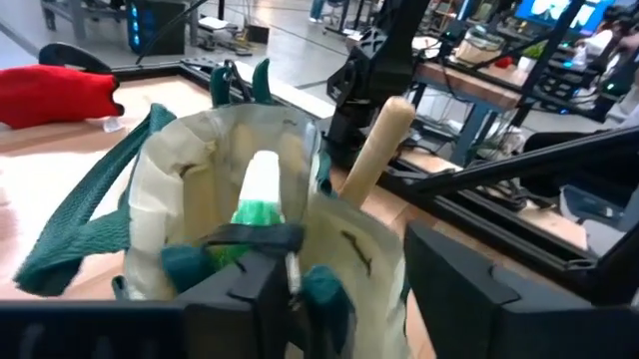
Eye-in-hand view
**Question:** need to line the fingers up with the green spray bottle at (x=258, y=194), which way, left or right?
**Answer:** Left

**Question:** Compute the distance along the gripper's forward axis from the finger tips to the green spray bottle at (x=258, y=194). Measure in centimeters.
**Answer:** 2.0 centimetres

